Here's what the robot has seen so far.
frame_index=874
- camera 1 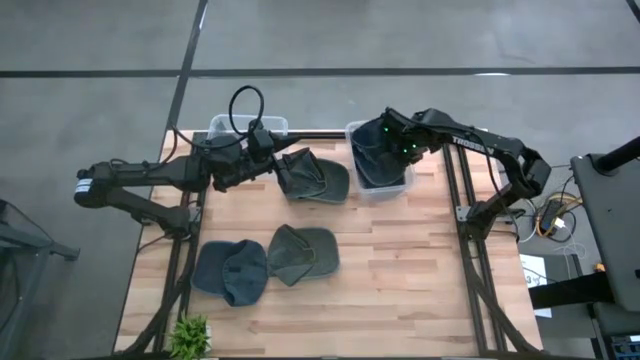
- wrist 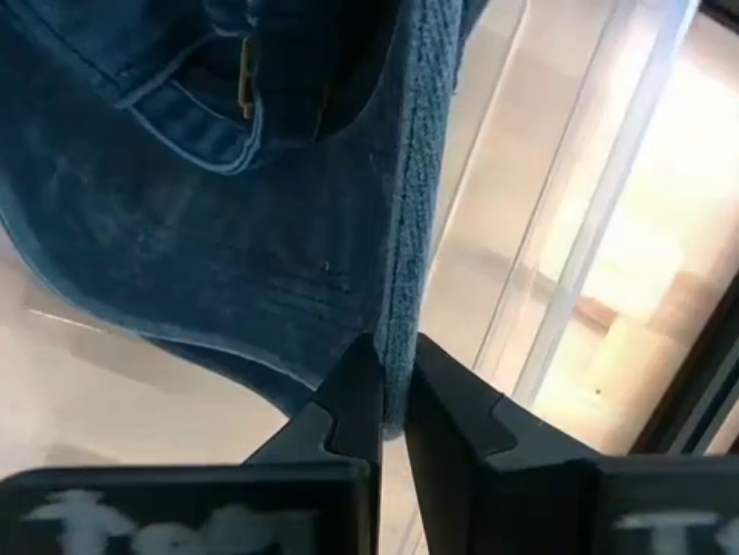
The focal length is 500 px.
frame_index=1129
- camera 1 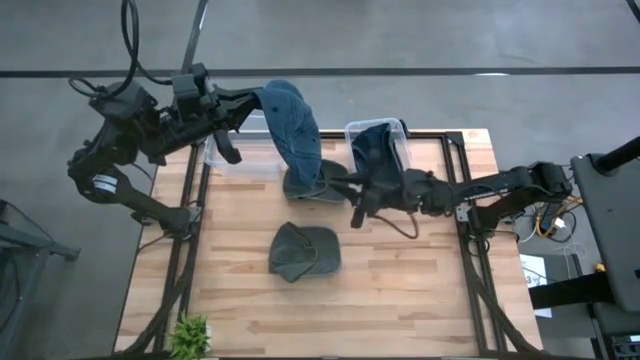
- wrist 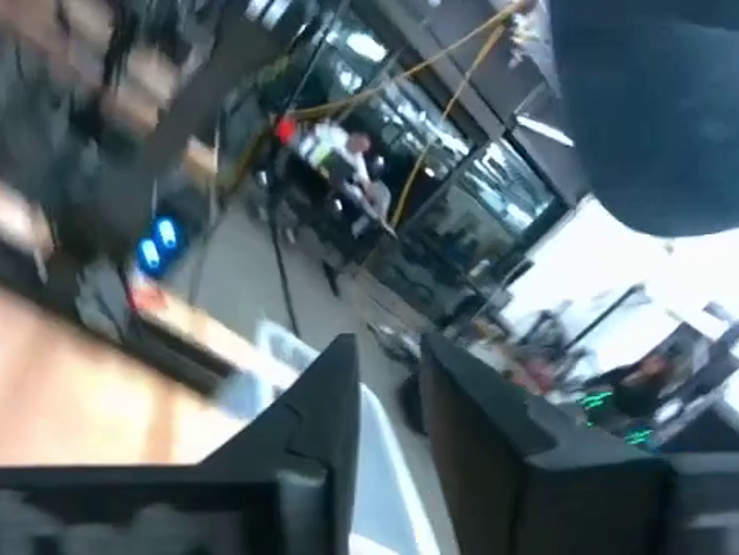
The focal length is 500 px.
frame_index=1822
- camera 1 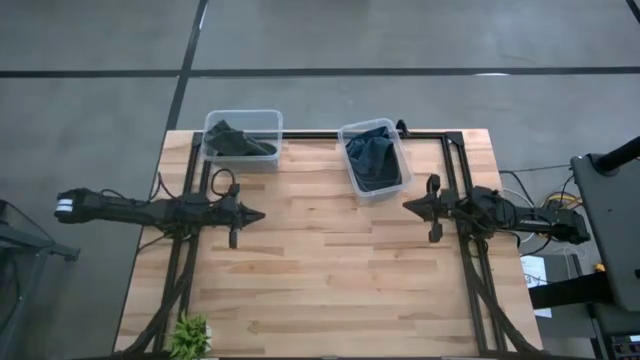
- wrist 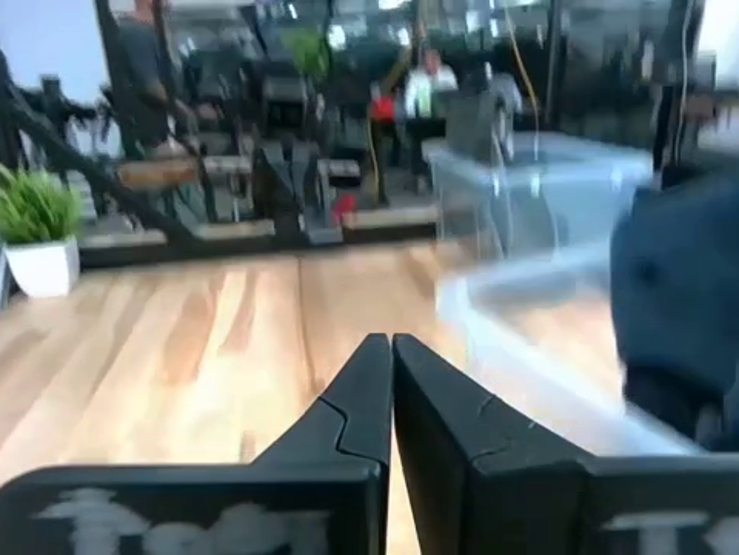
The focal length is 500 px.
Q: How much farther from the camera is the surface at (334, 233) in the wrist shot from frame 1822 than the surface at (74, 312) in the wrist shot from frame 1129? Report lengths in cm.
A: 23.0 cm
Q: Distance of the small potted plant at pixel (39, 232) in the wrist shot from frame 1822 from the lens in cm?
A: 59.3 cm
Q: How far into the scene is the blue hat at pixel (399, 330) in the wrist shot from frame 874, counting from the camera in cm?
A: 9.1 cm
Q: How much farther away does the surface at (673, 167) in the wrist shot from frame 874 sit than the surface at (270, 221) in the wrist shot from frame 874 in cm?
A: 9.3 cm
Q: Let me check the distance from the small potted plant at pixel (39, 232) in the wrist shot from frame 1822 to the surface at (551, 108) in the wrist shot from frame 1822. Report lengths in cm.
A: 504.2 cm
